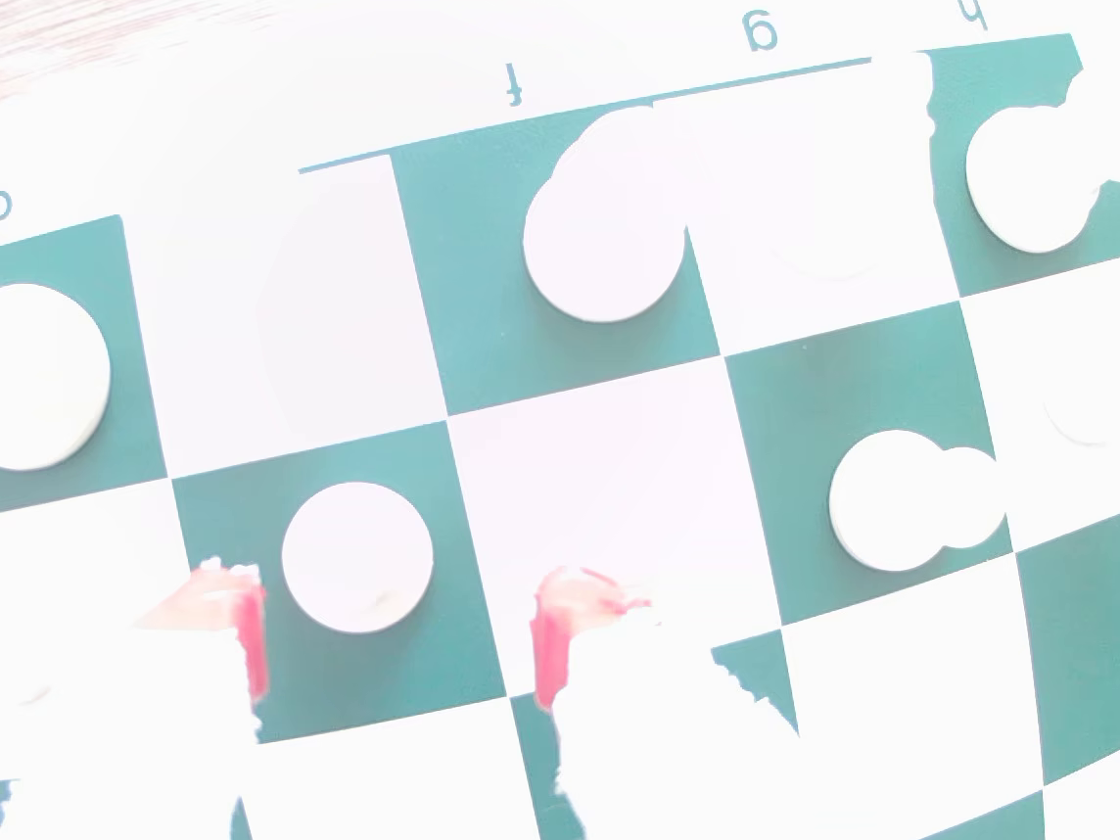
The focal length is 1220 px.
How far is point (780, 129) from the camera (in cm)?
16.1
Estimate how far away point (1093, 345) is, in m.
0.155
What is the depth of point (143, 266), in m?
0.161
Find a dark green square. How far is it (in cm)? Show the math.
Position in the image: (352, 678)
Opposite edges: (308, 451), (367, 723)
Apparent size = sqrt((367 - 308)^2 + (723 - 451)^2) = 278 px
Actual size: about 3.7 cm
Depth = focal length * actual size / apparent size = 1220 * 3.7 / 278 = 16.2 cm
